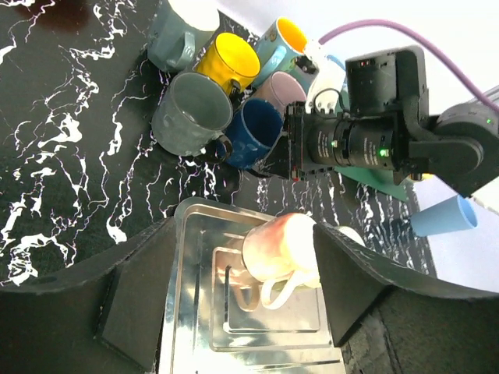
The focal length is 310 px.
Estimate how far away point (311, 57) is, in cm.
35.3
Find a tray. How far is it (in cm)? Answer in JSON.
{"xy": [210, 335], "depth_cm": 37.2}
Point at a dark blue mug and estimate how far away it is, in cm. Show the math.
Pixel: (259, 114)
Edges: (231, 165), (270, 104)
Span in pixels = √((270 - 231)² + (165 - 104)²) = 72 px
Actual span ≈ 11.4 cm
Depth = focal length · actual span / span in pixels = 310 · 11.4 / 72 = 49.1 cm
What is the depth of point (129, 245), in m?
0.11
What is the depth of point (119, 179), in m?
0.38
